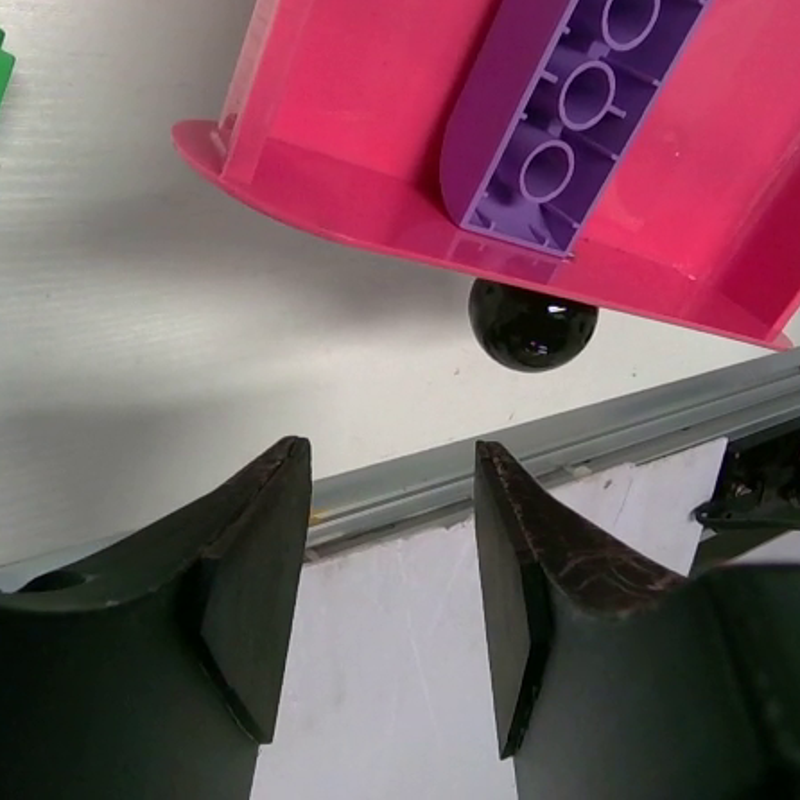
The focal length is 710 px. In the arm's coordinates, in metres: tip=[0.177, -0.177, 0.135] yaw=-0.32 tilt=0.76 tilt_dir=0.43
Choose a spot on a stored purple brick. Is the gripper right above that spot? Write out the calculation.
Stored purple brick: pixel (591, 92)
Where the gripper would land: (197, 311)
Offset right in the picture ≈ 0.045 m
Offset up in the picture ≈ 0.071 m
Picture right, in the arm's axes = (cos(yaw), sin(yaw)) = (cos(-0.32), sin(-0.32)) = (0.949, -0.315)
Picture up, in the arm's axes = (-sin(yaw), cos(yaw)) = (0.315, 0.949)
Move = offset right * picture right + offset up * picture up = 0.045 * (0.949, -0.315) + 0.071 * (0.315, 0.949) = (0.065, 0.053) m
New position = tip + move = (0.177, -0.177) + (0.065, 0.053) = (0.242, -0.124) m
Length of the move = sqrt(0.065^2 + 0.053^2) = 0.084 m
Lined up (within 0.02 m)? 0.084 >= 0.02, so no
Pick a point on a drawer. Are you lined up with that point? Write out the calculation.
Drawer: pixel (366, 74)
Where the gripper would land: (197, 311)
Offset right in the picture ≈ 0.007 m
Offset up in the picture ≈ 0.075 m
Picture right, in the arm's axes = (cos(yaw), sin(yaw)) = (cos(-0.32), sin(-0.32)) = (0.949, -0.315)
Picture up, in the arm's axes = (-sin(yaw), cos(yaw)) = (0.315, 0.949)
Move = offset right * picture right + offset up * picture up = 0.007 * (0.949, -0.315) + 0.075 * (0.315, 0.949) = (0.030, 0.069) m
New position = tip + move = (0.177, -0.177) + (0.030, 0.069) = (0.207, -0.108) m
Length of the move = sqrt(0.030^2 + 0.069^2) = 0.075 m
Lined up (within 0.02 m)? 0.075 >= 0.02, so no
